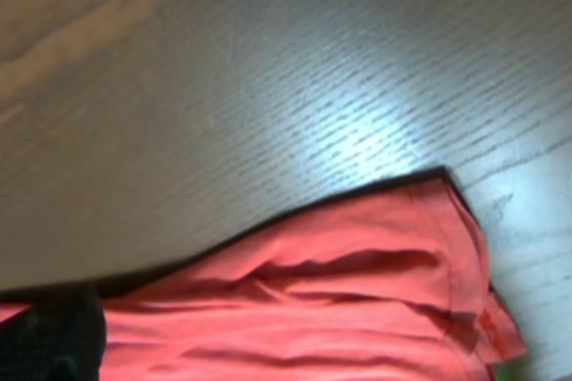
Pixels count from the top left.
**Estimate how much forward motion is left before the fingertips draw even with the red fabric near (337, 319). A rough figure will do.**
18 centimetres.

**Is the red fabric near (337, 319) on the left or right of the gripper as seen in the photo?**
Left.

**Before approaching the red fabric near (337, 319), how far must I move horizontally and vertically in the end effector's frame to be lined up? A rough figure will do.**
1 centimetre left, 17 centimetres down.

